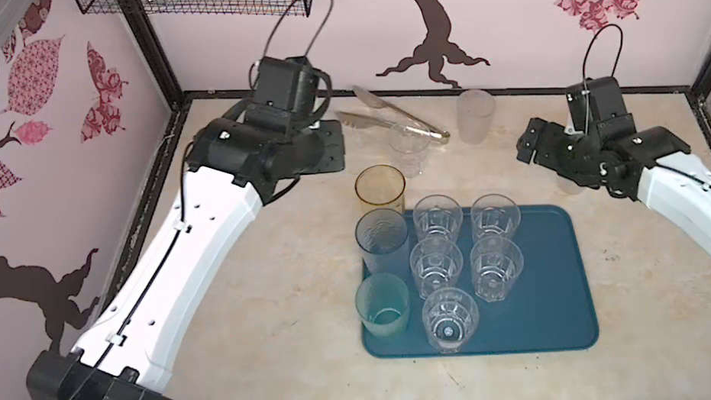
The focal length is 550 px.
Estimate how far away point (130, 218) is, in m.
1.085
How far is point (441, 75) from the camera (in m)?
1.244
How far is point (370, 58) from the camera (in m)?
1.212
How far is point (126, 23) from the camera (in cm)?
106.6
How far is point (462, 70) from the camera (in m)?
1.229
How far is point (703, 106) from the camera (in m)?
1.267
